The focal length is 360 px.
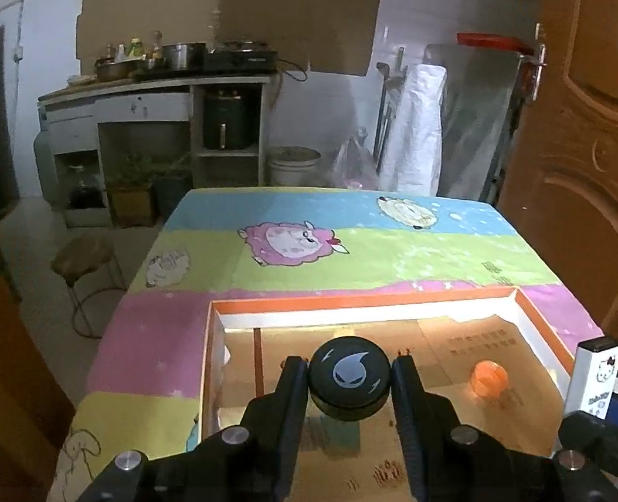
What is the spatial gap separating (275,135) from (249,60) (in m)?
0.656

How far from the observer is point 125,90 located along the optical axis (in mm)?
1345

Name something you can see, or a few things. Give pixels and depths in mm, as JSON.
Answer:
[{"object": "orange cap", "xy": [490, 380], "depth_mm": 243}, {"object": "orange-rimmed cardboard box", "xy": [544, 331], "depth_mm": 279}, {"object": "grey drop logo", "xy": [350, 382], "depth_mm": 116}, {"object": "colourful sheep-print cloth", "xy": [355, 238], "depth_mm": 456}, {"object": "stool", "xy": [88, 263], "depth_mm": 1033}]

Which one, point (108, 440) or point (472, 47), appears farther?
point (472, 47)

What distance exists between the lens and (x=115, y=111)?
1.410 metres

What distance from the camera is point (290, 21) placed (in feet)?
5.574

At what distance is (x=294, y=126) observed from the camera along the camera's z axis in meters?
1.988

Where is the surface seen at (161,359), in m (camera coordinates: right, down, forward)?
(-0.125, 0.087, 0.273)

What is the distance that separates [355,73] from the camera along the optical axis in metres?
1.868

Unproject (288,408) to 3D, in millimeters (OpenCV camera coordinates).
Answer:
(-6, 42, 91)

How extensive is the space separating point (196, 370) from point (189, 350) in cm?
2.3

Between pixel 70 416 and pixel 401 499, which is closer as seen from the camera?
pixel 401 499

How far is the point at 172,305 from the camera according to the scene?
0.332 meters

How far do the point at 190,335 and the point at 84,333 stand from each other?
1123mm

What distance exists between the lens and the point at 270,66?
139.2cm

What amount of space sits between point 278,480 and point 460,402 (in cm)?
22.2

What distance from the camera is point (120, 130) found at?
62.74 inches

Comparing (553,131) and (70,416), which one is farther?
(553,131)
